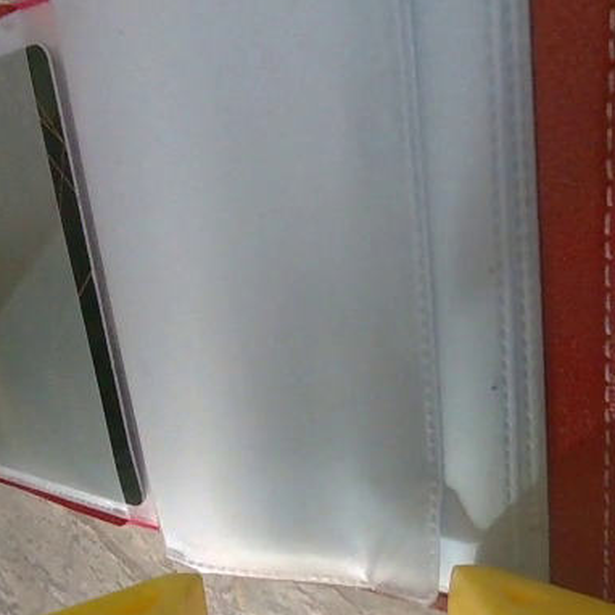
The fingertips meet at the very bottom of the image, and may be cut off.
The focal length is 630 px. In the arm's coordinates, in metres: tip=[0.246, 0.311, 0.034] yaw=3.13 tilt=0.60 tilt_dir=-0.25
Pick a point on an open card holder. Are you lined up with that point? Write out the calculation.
Open card holder: at (591, 295)
Where the gripper would land, going straight down: (369, 557)
Error right in the image ≈ 0.028 m
Error up in the image ≈ 0.046 m
Image right, in the arm's axes = (cos(yaw), sin(yaw)) = (cos(3.13), sin(3.13)) = (-1.000, 0.012)
Image up, in the arm's axes = (-sin(yaw), cos(yaw)) = (-0.012, -1.000)
Move = error right × image right + error up × image up = 0.028 × (-1.000, 0.012) + 0.046 × (-0.012, -1.000) = (-0.029, -0.046) m
Target = tip + move = (0.246, 0.311) + (-0.029, -0.046) = (0.217, 0.265) m
Distance to move = √((-0.029)² + (-0.046)²) = 0.054 m
Lined up (within 0.02 m)? 0.054 ≥ 0.02, so no
